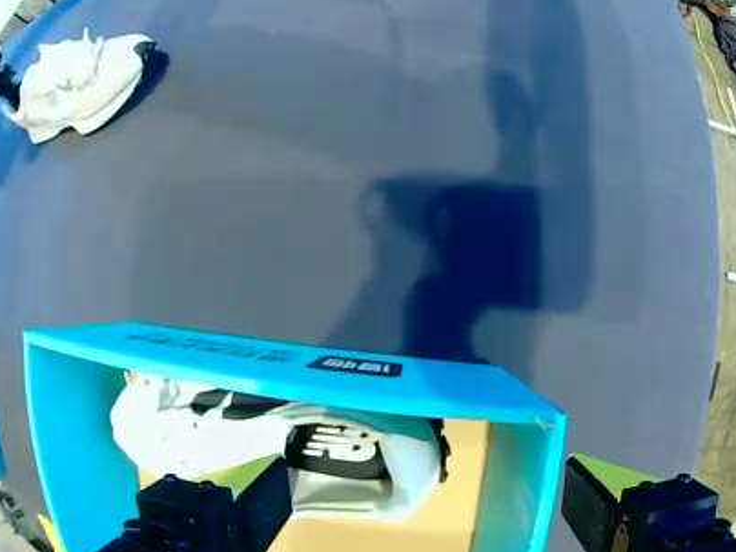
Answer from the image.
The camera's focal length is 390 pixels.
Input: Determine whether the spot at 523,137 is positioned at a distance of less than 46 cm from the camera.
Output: Yep.
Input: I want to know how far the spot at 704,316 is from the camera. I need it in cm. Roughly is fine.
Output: Estimated at 27 cm.
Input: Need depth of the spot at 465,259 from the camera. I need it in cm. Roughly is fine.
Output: Approximately 31 cm.
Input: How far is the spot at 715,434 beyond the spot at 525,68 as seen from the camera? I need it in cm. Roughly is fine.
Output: I'd say 57 cm.
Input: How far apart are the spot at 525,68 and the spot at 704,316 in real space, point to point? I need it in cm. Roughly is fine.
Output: Roughly 30 cm.
